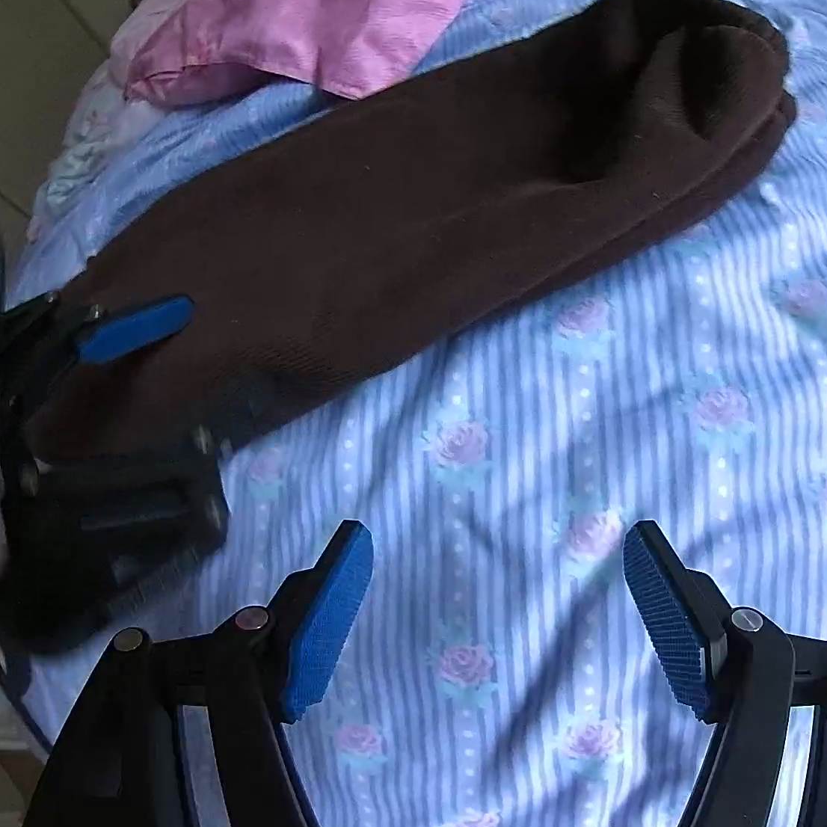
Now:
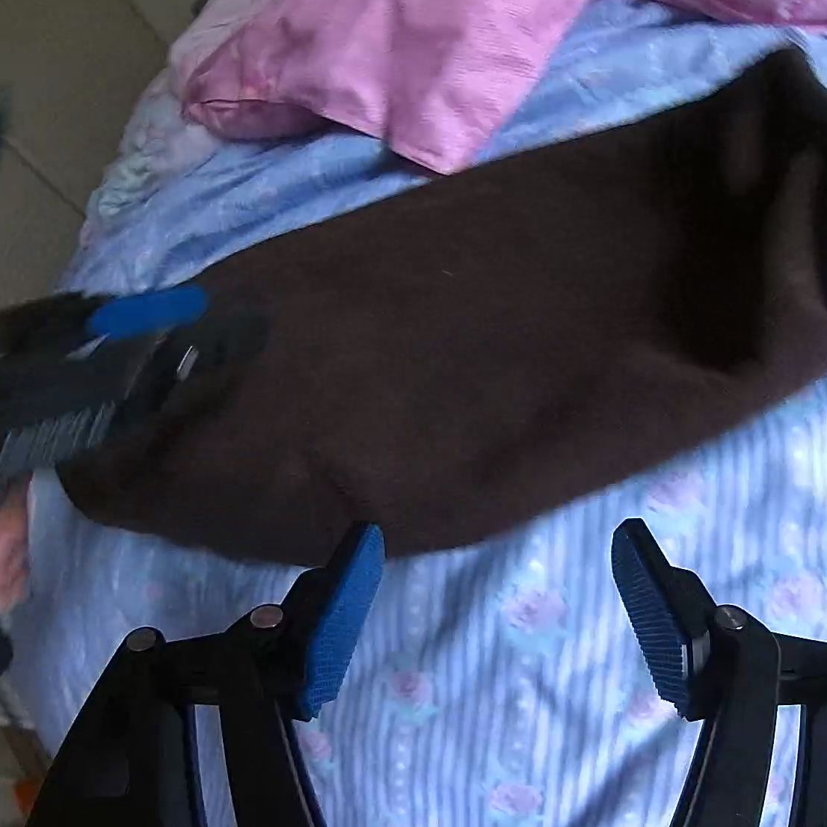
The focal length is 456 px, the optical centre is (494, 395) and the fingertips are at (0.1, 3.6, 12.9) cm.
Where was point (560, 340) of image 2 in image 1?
[463, 200]
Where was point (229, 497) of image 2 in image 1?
[177, 387]
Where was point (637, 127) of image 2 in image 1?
[531, 38]
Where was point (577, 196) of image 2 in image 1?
[478, 96]
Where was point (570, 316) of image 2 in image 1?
[471, 182]
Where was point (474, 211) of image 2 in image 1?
[386, 118]
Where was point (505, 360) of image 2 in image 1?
[415, 222]
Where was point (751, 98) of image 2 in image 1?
out of view
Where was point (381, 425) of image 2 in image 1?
[309, 292]
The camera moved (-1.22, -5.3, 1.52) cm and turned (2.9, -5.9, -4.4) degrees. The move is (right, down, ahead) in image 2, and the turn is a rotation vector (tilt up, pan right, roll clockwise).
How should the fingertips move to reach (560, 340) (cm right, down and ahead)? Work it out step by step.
Same point in image 1: (463, 200)
Lens distortion: too large to triangulate
Estimated depth ≈ 17.5 cm
Right of the camera = (x - centre x) * depth / focal length = (560 - 494) * 17.5 / 456 = 2.5 cm
Down from the camera = (y - centre y) * depth / focal length = (340 - 395) * 17.5 / 456 = -2.1 cm
Offset = (right, down, depth) - fingertips = (2.5, -2.1, 17.5) - (0.1, 3.6, 12.9) = (2.4, -5.7, 4.6) cm
Between the fingers? no
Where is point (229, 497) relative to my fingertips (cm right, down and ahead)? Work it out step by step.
Same point in image 1: (177, 387)
Lens distortion: too large to triangulate
Estimated depth ≈ 18.6 cm
Right of the camera ≈ -12.6 cm
Down from the camera ≈ 4.8 cm
Offset = (right, down, depth) - fingertips = (-12.6, 4.8, 18.6) - (0.1, 3.6, 12.9) = (-12.7, 1.2, 5.7) cm
Between the fingers? no
